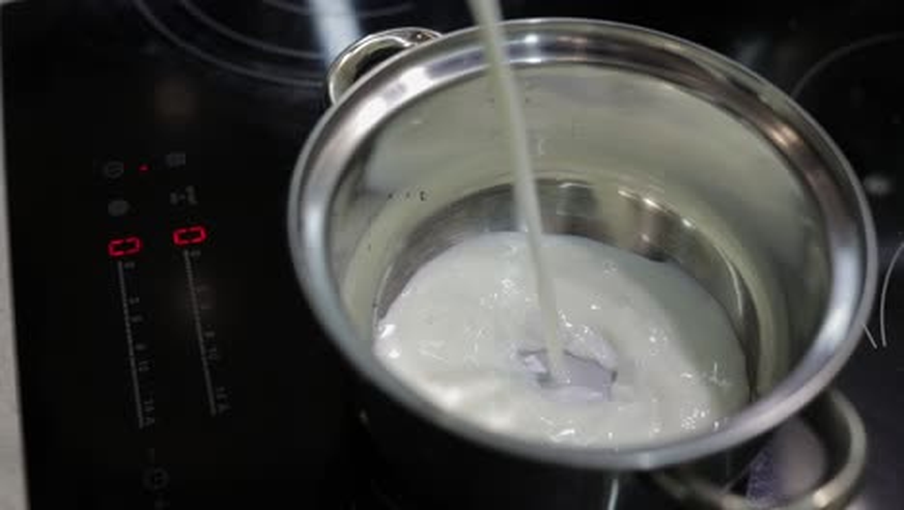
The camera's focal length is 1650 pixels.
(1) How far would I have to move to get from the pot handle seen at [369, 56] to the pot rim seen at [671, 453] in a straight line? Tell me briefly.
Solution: About 21.8cm, straight-line.
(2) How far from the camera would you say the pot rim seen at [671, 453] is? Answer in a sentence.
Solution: It's roughly 52.1cm from the lens.
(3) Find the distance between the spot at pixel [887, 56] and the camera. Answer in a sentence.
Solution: The camera is 76.1cm from the spot at pixel [887, 56].
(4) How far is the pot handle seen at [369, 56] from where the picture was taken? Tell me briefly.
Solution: Close to 65.3cm.
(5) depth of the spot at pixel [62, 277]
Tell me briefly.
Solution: About 67.2cm from the camera.
